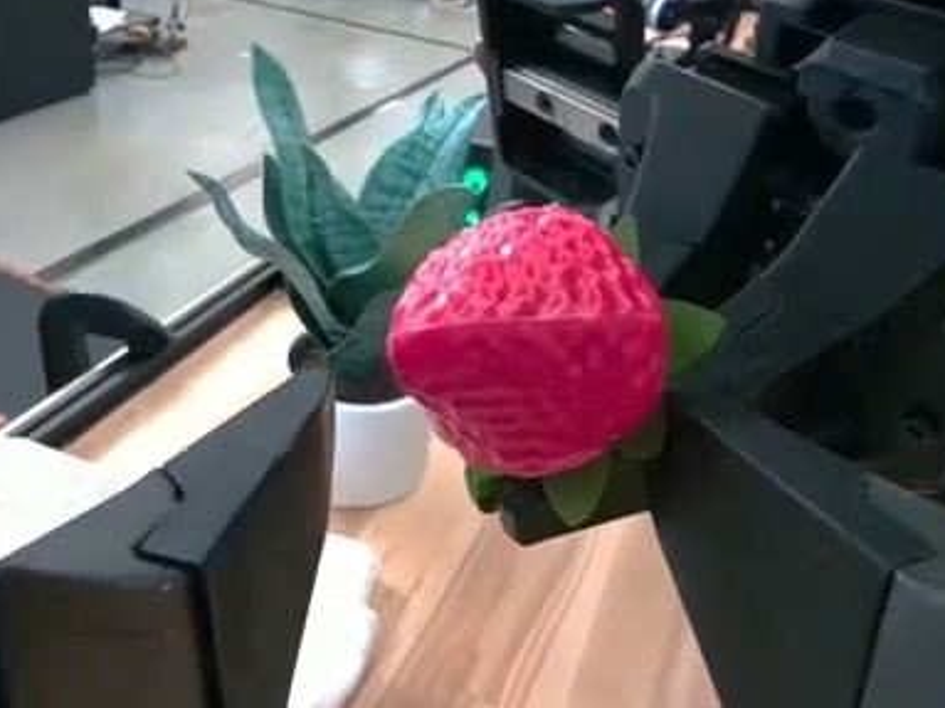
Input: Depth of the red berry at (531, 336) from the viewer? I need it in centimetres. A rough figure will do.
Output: 9 cm
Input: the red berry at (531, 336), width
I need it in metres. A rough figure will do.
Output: 0.03 m
